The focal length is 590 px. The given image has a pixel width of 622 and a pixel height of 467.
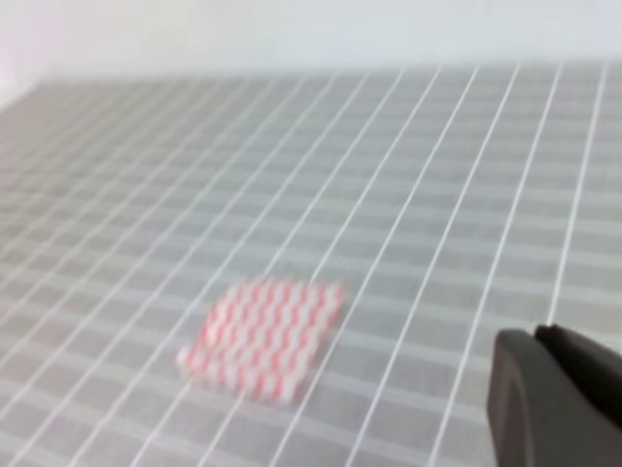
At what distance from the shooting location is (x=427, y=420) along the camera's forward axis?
0.38 m

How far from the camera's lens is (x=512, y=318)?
430mm

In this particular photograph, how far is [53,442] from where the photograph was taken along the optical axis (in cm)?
43.4

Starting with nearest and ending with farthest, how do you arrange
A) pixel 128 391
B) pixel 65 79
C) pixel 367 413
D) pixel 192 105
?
pixel 367 413
pixel 128 391
pixel 192 105
pixel 65 79

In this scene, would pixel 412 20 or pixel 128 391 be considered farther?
pixel 412 20

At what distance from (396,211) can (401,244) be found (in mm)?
50

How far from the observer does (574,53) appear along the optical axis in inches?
27.22

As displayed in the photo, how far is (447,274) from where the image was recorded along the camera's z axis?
0.48 metres

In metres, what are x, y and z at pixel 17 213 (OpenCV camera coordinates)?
(-0.340, -0.044, 0.719)

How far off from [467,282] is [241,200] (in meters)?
0.27

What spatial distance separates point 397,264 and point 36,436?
12.23 inches

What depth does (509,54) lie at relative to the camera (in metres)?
0.72

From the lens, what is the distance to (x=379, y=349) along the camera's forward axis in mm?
433

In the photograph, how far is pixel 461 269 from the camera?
1.577 feet

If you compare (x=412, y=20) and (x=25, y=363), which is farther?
(x=412, y=20)

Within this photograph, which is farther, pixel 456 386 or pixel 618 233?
pixel 618 233

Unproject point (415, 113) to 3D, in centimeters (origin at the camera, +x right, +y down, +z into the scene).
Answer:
(13.5, -16.0, 69.7)

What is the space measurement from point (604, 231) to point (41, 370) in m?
0.47

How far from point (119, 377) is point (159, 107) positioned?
513mm

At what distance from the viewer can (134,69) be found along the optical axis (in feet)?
3.17

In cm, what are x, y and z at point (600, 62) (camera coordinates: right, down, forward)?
(34.6, -21.6, 68.8)

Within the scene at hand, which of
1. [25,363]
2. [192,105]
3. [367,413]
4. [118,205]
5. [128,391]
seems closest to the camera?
[367,413]

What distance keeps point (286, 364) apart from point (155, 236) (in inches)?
9.69
